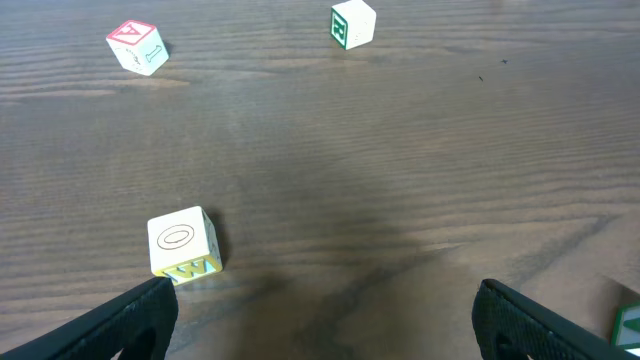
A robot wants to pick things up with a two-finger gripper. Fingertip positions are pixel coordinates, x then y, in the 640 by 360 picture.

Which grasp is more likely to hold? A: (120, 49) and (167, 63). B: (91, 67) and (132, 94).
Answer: A

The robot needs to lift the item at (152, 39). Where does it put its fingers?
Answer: [[96, 60], [183, 63]]

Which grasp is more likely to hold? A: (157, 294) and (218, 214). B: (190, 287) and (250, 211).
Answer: A

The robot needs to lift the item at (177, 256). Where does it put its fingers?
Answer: [[145, 265], [236, 238]]

